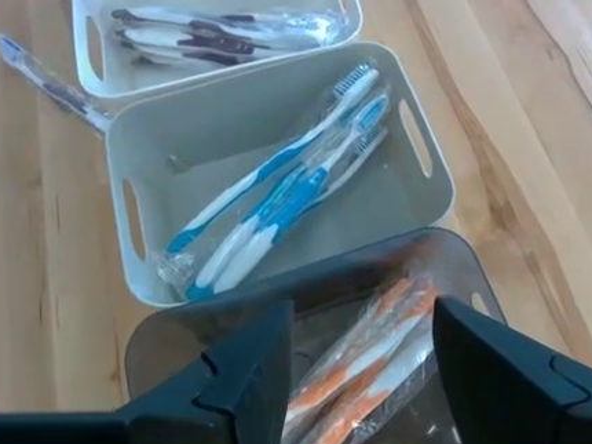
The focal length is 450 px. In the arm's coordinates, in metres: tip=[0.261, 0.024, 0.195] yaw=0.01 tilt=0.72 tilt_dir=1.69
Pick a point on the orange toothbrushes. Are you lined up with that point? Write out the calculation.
Orange toothbrushes: at (354, 360)
Spot straight below the gripper: (376, 375)
Error right in the picture ~ -0.012 m
Error up in the picture ~ 0.008 m
Picture right, in the arm's axes = (cos(yaw), sin(yaw)) = (cos(0.01), sin(0.01)) = (1.000, 0.010)
Picture up, in the arm's axes = (-sin(yaw), cos(yaw)) = (-0.010, 1.000)
Move = error right * picture right + error up * picture up = -0.012 * (1.000, 0.010) + 0.008 * (-0.010, 1.000) = (-0.012, 0.008) m
Target = tip + move = (0.261, 0.024) + (-0.012, 0.008) = (0.249, 0.032) m
Distance to move = sqrt((-0.012)**2 + 0.008**2) = 0.014 m
Lined up (within 0.02 m)? 0.014 < 0.02, so yes
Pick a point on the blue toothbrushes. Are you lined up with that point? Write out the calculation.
Blue toothbrushes: at (291, 202)
Spot straight below the gripper: (376, 375)
Error right in the picture ~ -0.053 m
Error up in the picture ~ 0.111 m
Picture right, in the arm's axes = (cos(yaw), sin(yaw)) = (cos(0.01), sin(0.01)) = (1.000, 0.010)
Picture up, in the arm's axes = (-sin(yaw), cos(yaw)) = (-0.010, 1.000)
Move = error right * picture right + error up * picture up = -0.053 * (1.000, 0.010) + 0.111 * (-0.010, 1.000) = (-0.054, 0.110) m
Target = tip + move = (0.261, 0.024) + (-0.054, 0.110) = (0.207, 0.134) m
Distance to move = sqrt((-0.054)**2 + 0.110**2) = 0.123 m
Lined up (within 0.02 m)? 0.123 >= 0.02, so no
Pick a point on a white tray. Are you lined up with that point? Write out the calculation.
White tray: at (423, 152)
Spot straight below the gripper: (376, 375)
Error right in the picture ~ 0.035 m
Error up in the picture ~ 0.142 m
Picture right, in the arm's axes = (cos(yaw), sin(yaw)) = (cos(0.01), sin(0.01)) = (1.000, 0.010)
Picture up, in the arm's axes = (-sin(yaw), cos(yaw)) = (-0.010, 1.000)
Move = error right * picture right + error up * picture up = 0.035 * (1.000, 0.010) + 0.142 * (-0.010, 1.000) = (0.034, 0.142) m
Target = tip + move = (0.261, 0.024) + (0.034, 0.142) = (0.295, 0.166) m
Distance to move = sqrt(0.034**2 + 0.142**2) = 0.146 m
Lined up (within 0.02 m)? 0.146 >= 0.02, so no
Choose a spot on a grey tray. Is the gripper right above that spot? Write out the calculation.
Grey tray: at (154, 344)
Spot straight below the gripper: (376, 375)
Error right in the picture ~ -0.121 m
Error up in the picture ~ 0.014 m
Picture right, in the arm's axes = (cos(yaw), sin(yaw)) = (cos(0.01), sin(0.01)) = (1.000, 0.010)
Picture up, in the arm's axes = (-sin(yaw), cos(yaw)) = (-0.010, 1.000)
Move = error right * picture right + error up * picture up = -0.121 * (1.000, 0.010) + 0.014 * (-0.010, 1.000) = (-0.121, 0.013) m
Target = tip + move = (0.261, 0.024) + (-0.121, 0.013) = (0.140, 0.037) m
Distance to move = sqrt((-0.121)**2 + 0.013**2) = 0.122 m
Lined up (within 0.02 m)? 0.122 >= 0.02, so no
